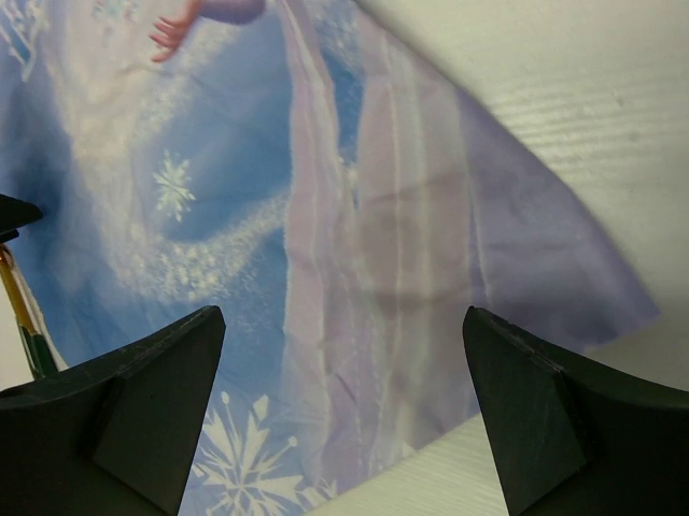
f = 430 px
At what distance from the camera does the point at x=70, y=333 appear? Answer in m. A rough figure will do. About 0.39 m from the camera.
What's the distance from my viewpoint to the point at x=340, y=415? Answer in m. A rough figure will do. It's about 0.21 m away.
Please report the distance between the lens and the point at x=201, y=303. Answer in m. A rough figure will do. It's about 0.26 m away.
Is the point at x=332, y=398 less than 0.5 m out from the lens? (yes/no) Yes
